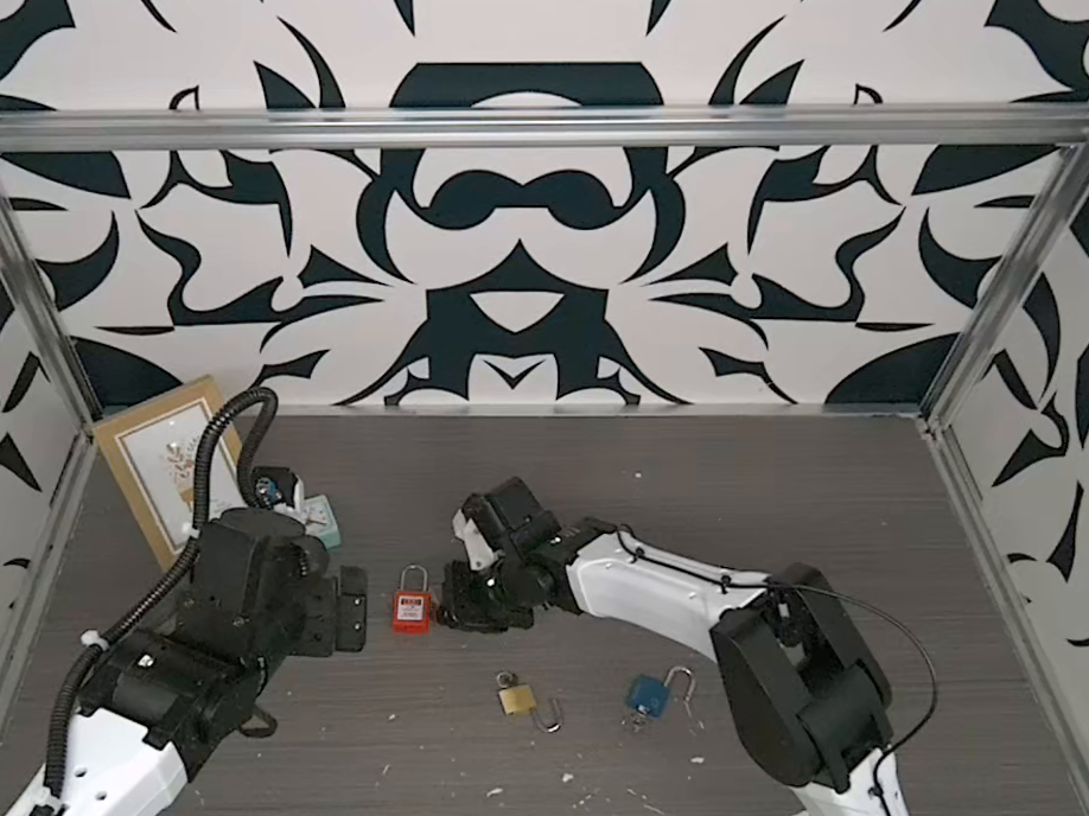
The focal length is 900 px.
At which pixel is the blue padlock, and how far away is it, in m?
(649, 694), 0.964 m
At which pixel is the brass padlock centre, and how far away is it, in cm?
(516, 701), 96.2 cm
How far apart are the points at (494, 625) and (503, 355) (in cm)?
44.3
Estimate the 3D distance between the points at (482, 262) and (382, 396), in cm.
26.3
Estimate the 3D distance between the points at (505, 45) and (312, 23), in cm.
19.3
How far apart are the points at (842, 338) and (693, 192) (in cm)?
32.2
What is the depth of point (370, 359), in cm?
123.3
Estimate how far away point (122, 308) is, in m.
1.159
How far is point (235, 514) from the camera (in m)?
0.600
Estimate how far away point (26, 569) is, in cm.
112.9
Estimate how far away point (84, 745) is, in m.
0.494
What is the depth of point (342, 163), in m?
1.002
